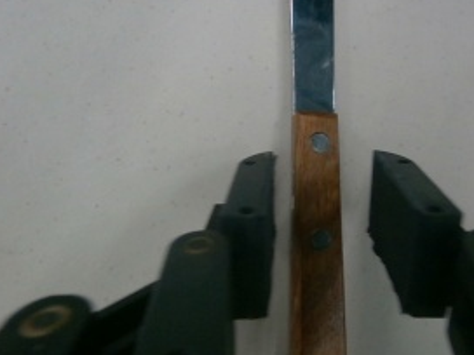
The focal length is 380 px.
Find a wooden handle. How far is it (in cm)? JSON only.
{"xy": [316, 274], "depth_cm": 9.4}
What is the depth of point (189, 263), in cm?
6.2
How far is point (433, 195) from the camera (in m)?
0.080
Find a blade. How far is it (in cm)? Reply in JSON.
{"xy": [314, 33], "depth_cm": 12.6}
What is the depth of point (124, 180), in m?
0.112
